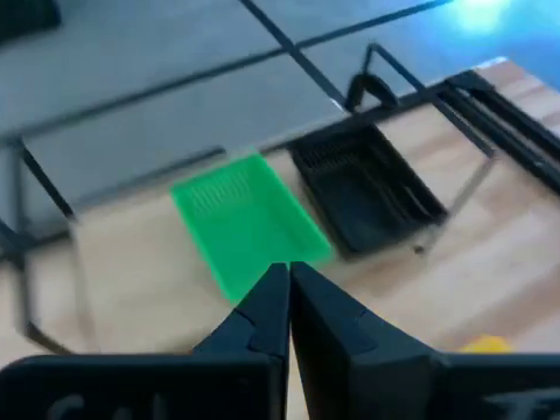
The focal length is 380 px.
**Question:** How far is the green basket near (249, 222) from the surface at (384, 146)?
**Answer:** approx. 18.6 centimetres

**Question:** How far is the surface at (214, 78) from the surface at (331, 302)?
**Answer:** approx. 222.1 centimetres

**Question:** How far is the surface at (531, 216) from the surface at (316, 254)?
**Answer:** approx. 35.3 centimetres

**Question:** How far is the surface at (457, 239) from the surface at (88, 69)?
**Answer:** approx. 229.8 centimetres

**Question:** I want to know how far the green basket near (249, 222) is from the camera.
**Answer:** approx. 45.5 centimetres

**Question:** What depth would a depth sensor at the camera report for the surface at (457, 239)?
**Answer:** approx. 51.9 centimetres

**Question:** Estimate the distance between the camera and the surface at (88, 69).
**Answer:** approx. 214.6 centimetres

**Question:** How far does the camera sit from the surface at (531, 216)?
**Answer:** approx. 54.7 centimetres

